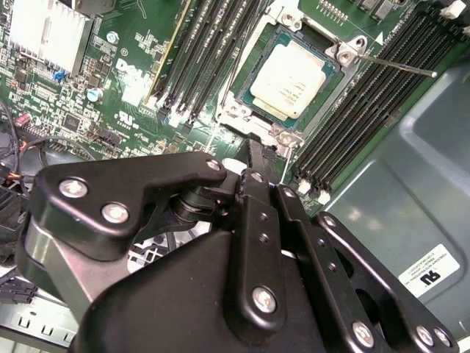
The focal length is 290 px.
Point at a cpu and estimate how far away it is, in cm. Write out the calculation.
Pixel: (293, 79)
Edges: (268, 112), (308, 52)
Apparent span = sqrt((308 - 268)^2 + (112 - 52)^2) = 72 px
Actual span ≈ 4.8 cm
Depth = focal length * actual span / apparent span = 290 * 4.8 / 72 = 19.3 cm
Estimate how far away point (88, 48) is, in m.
0.205
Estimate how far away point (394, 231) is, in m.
0.180
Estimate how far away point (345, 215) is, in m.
0.231
